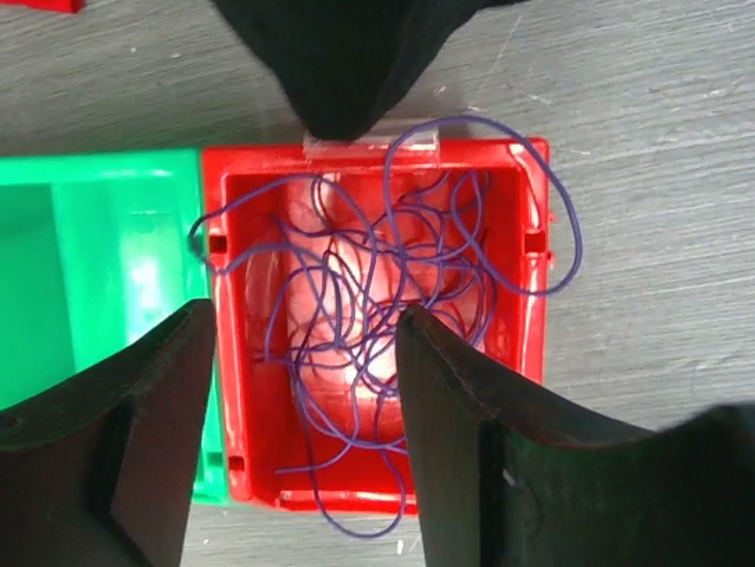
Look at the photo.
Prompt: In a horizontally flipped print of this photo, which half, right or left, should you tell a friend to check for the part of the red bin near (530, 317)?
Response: Left

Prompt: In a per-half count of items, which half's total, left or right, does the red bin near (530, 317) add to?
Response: Right

